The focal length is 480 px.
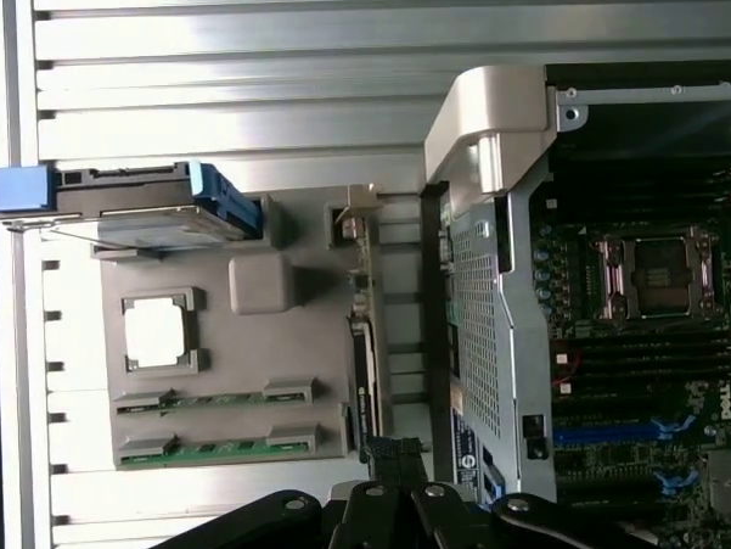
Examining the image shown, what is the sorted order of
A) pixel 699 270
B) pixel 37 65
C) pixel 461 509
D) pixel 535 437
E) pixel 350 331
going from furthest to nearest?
pixel 37 65, pixel 699 270, pixel 350 331, pixel 535 437, pixel 461 509

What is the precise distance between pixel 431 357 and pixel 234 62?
28.5cm

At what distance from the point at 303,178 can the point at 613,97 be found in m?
0.233

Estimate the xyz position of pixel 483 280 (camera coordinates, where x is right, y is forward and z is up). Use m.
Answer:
(0.064, 0.258, -0.003)

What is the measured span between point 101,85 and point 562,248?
0.388 m

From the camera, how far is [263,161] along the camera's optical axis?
15.14 inches

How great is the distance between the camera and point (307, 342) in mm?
370

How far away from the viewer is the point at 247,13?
15.36 inches

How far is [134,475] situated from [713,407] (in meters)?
0.454

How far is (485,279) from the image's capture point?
0.828ft

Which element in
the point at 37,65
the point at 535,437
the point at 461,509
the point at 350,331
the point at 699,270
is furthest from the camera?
the point at 37,65

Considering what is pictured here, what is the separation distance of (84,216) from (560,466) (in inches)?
14.04

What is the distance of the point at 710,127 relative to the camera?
11.73 inches

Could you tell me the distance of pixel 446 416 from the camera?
1.196 feet

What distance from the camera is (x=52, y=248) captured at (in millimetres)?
378

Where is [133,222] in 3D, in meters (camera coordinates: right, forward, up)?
(-0.119, 0.245, 0.027)

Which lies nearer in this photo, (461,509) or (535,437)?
(461,509)

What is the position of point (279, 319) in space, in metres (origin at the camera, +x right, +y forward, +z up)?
(-0.067, 0.371, -0.035)

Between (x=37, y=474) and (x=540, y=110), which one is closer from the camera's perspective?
(x=540, y=110)

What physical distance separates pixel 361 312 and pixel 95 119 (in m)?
0.271

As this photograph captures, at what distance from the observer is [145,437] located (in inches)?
14.45

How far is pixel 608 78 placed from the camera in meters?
0.219

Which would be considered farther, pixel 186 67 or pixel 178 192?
pixel 186 67
